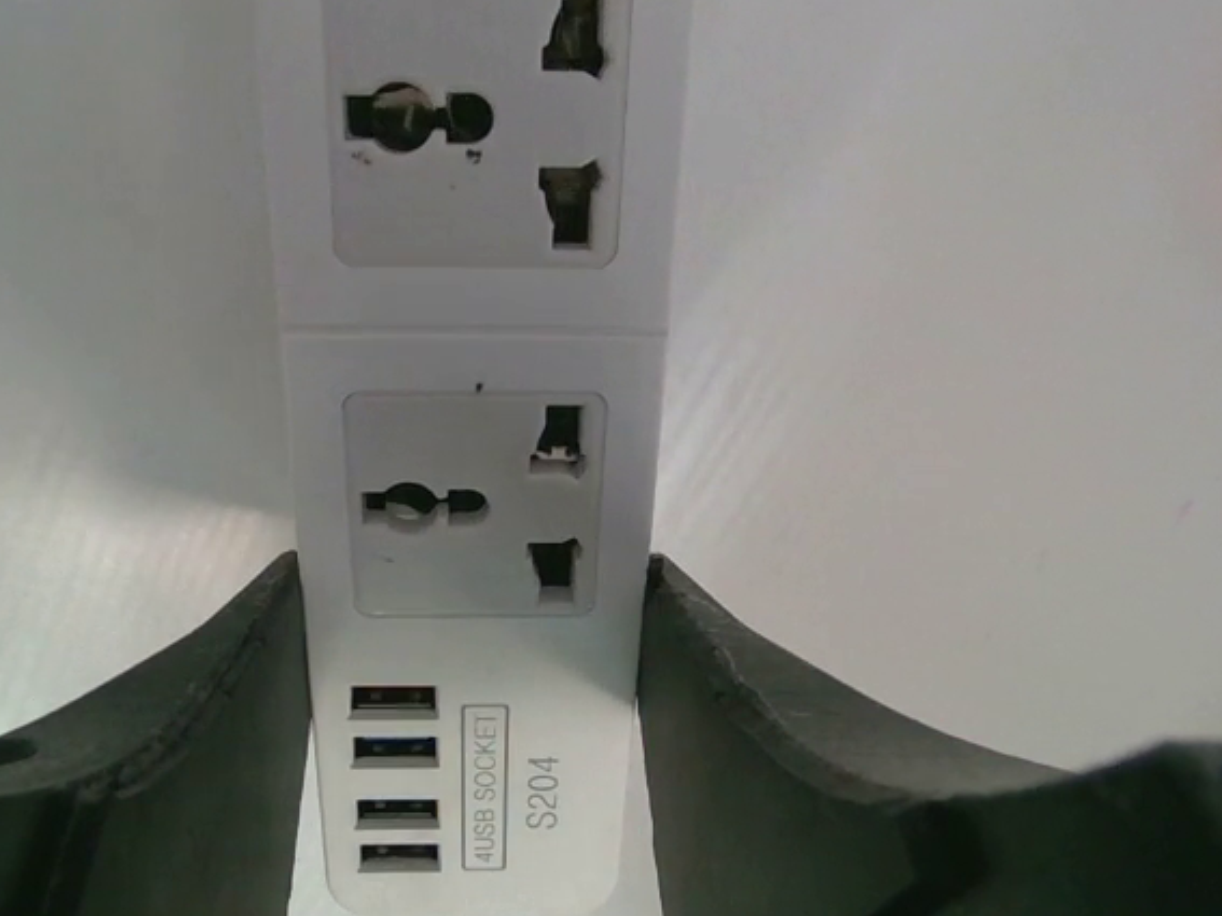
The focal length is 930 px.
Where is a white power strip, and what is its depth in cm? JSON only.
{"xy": [473, 65], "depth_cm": 10.4}
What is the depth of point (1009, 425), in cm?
20.5
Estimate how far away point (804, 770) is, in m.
0.067
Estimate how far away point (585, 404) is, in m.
0.122
